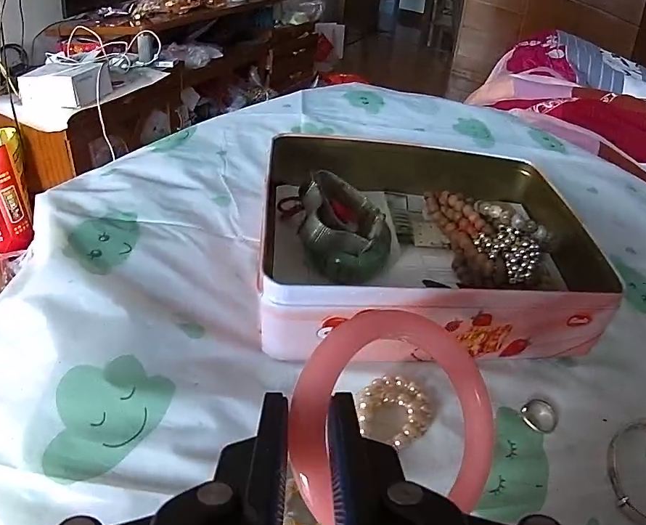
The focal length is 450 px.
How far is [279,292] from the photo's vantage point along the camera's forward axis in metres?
0.18

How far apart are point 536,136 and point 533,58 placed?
40.84 inches

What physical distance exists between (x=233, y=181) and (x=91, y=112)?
0.83m

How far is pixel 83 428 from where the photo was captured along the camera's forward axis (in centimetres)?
15.0

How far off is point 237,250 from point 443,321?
0.417 feet

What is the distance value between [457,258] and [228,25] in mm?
1649

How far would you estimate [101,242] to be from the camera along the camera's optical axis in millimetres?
235

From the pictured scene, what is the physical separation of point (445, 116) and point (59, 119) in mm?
877

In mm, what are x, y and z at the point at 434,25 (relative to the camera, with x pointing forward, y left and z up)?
(4015, -1153, 2438)

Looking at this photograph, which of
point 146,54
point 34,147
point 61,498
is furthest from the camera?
point 146,54

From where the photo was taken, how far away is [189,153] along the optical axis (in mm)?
330

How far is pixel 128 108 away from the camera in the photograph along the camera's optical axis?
3.440ft

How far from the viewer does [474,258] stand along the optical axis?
0.25 m

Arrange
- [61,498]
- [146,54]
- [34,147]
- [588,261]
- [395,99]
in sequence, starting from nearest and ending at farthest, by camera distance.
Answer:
[61,498] → [588,261] → [395,99] → [34,147] → [146,54]

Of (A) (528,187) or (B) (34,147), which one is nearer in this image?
(A) (528,187)

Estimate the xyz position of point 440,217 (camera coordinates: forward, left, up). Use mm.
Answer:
(284, -77, 30)

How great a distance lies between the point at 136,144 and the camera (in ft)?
3.79

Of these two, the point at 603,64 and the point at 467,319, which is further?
the point at 603,64

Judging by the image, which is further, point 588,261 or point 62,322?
point 588,261

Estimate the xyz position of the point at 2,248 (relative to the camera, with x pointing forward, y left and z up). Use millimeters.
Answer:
(1007, 886, 53)

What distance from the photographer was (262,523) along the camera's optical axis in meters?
0.07

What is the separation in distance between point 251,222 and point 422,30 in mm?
4658

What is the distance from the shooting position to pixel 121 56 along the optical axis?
1063mm
